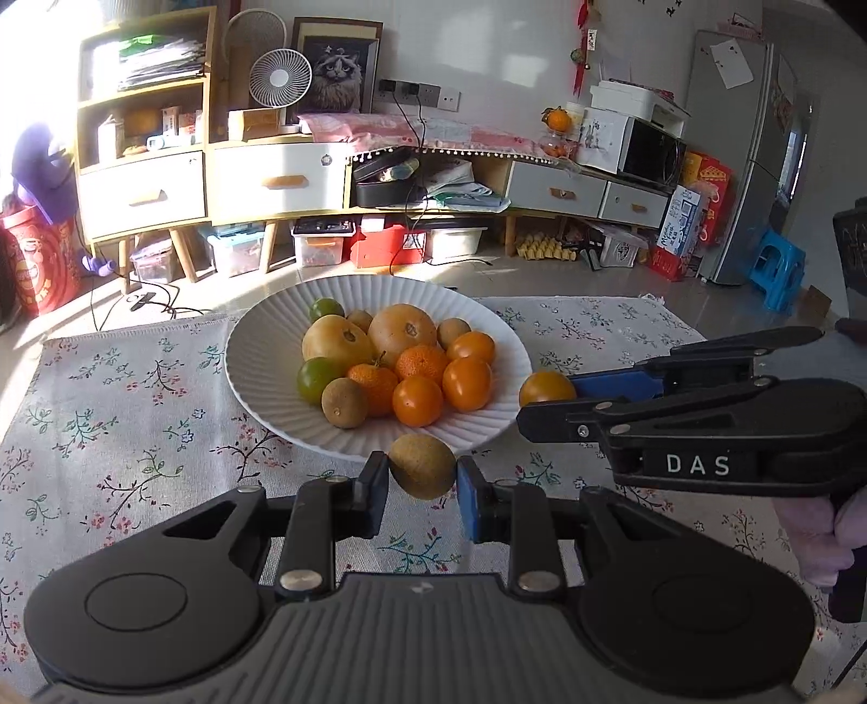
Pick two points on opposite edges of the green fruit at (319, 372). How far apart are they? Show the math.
Actual size ≈ 2.9 cm
Edges: (302, 397), (330, 359)
Size in the image = sqrt((330 - 302)^2 + (397 - 359)^2) = 47 px
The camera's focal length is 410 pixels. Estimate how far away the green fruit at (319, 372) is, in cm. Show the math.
Depth = focal length * actual size / size in the image = 410 * 2.9 / 47 = 25.3 cm
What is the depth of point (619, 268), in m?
1.574
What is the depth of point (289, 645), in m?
0.044
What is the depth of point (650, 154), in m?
1.272
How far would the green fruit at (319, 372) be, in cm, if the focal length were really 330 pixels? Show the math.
Depth = focal length * actual size / size in the image = 330 * 2.9 / 47 = 20.4 cm
